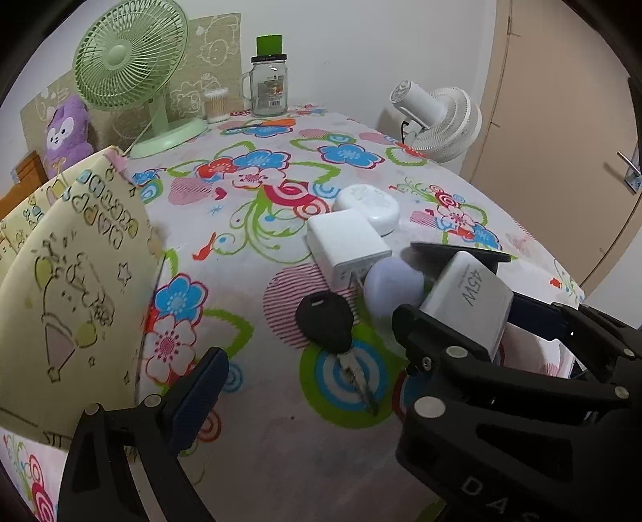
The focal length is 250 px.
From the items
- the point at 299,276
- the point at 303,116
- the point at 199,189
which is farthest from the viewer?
the point at 303,116

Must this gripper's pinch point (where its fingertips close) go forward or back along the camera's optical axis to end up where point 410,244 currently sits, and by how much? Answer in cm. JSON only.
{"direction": "forward", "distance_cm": 3.7}

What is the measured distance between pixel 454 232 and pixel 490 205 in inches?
4.30

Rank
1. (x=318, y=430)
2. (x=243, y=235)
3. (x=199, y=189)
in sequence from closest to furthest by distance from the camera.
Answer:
(x=318, y=430)
(x=243, y=235)
(x=199, y=189)

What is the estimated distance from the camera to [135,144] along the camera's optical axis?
0.325 metres

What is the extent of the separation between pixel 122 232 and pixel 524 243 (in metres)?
0.344

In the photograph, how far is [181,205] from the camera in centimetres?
20.7

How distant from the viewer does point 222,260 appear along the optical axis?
0.164 metres

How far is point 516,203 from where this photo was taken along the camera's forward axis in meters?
0.851

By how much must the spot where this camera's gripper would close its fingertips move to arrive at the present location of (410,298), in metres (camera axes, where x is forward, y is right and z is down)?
(0.000, 0.048, -0.025)

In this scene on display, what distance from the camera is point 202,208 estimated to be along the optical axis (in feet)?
0.666

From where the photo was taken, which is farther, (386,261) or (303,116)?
(303,116)

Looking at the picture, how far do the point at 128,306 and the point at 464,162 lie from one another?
4.516 ft

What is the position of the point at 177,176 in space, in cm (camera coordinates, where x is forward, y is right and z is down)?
(25.0, -18.3, -13.1)

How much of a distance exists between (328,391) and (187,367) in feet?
0.252

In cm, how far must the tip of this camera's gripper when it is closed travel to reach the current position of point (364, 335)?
2.4

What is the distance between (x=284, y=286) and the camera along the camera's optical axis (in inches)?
5.99

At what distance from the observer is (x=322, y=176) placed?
0.794 ft

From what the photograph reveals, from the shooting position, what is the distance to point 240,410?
0.341 feet

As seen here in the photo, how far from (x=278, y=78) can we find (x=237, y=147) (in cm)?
22.1

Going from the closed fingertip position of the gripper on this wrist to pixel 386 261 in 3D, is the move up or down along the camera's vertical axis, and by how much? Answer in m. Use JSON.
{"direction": "up", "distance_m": 0.045}

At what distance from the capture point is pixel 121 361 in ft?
0.294

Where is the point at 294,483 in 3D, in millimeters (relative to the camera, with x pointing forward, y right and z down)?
(83, -13, 92)

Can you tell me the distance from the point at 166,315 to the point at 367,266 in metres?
0.131

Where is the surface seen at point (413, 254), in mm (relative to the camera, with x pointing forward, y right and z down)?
(176, 67, -20)

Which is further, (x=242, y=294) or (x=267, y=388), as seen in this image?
(x=242, y=294)

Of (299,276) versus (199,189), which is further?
(199,189)
